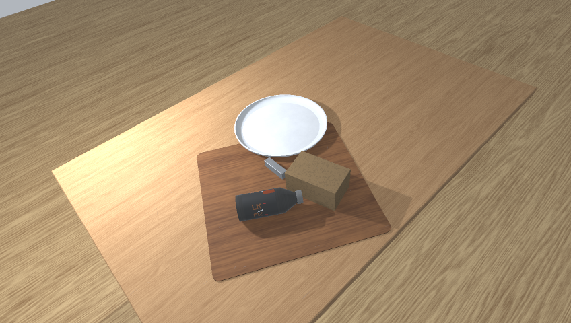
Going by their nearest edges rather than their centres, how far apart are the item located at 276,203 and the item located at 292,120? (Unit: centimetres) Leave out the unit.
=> 11.9
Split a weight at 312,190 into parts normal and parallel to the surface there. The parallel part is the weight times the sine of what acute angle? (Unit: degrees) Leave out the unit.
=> 90
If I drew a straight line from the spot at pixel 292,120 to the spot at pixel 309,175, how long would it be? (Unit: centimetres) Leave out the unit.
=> 27.4
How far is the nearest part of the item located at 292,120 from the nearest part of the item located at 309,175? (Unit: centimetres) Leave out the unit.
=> 3.8
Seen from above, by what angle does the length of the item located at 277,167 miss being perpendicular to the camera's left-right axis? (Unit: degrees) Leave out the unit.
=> 38
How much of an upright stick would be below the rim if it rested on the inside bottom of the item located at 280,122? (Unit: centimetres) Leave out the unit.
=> 1.5
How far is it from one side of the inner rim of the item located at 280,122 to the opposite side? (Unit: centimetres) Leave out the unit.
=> 25.9
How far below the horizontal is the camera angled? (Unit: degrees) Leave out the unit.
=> 47
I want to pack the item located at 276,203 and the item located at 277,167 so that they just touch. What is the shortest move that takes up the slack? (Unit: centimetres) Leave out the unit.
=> 5.6
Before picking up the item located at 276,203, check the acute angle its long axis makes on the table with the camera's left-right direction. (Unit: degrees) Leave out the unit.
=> 10
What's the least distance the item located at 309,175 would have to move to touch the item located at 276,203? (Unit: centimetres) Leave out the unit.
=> 0.6
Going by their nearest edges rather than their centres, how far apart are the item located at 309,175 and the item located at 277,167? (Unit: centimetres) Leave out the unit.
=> 2.1
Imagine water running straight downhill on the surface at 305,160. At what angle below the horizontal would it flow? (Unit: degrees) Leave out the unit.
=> 0
